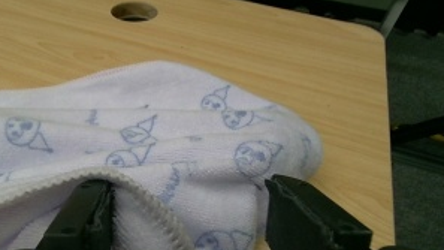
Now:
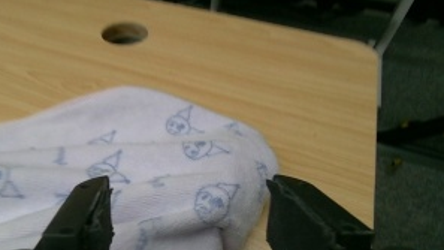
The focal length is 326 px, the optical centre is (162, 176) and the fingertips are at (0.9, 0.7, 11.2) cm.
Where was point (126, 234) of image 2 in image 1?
[157, 172]
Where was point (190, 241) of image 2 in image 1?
[225, 192]
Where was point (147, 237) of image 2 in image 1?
[179, 177]
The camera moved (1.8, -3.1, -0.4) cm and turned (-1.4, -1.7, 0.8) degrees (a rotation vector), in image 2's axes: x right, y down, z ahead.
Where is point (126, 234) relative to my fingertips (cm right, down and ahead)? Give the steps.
Match in image 1: (157, 172)
Lens distortion: small
With the camera's turn undone = (157, 172) rotated by (1.4, 1.7, -0.8) degrees = (167, 164)
Disparity in y = 164 − 234 = -70 px
Pixels from centre = 164 − 176 = -12 px
Depth = (focal length × move down − pixels from centre × move ahead) / disparity = (326 × (-3.1) − (-12) × (-0.4)) / (-70) = (-1010.6 − 4.8) / (-70) = -1015.4 / (-70) = 14.5 cm
Right of the camera = (x − centre x) × depth / focal length = (126 − 162) × 14.5 / 326 = -1.6 cm
Down from the camera = (y − centre y) × depth / focal length = (234 − 176) × 14.5 / 326 = 2.6 cm
Offset = (right, down, depth) − fingertips = (-1.6, 2.6, 14.5) − (0.9, 0.7, 11.2) = (-2.5, 1.9, 3.3) cm
Between the fingers? no
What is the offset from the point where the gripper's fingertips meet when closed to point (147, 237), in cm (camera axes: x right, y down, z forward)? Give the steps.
Match in image 1: (179, 177)
Lens distortion: small
With the camera's turn undone = (179, 177) rotated by (1.4, 1.7, -0.8) degrees = (189, 169)
Disparity in y = 169 − 237 = -68 px
Pixels from centre = 169 − 176 = -7 px
Depth = (focal length × move down − pixels from centre × move ahead) / disparity = (326 × (-3.1) − (-7) × (-0.4)) / (-68) = (-1010.6 − 2.8) / (-68) = -1013.4 / (-68) = 14.9 cm
Right of the camera = (x − centre x) × depth / focal length = (147 − 162) × 14.9 / 326 = -0.7 cm
Down from the camera = (y − centre y) × depth / focal length = (237 − 176) × 14.9 / 326 = 2.8 cm
Offset = (right, down, depth) − fingertips = (-0.7, 2.8, 14.9) − (0.9, 0.7, 11.2) = (-1.6, 2.1, 3.7) cm
Between the fingers? no
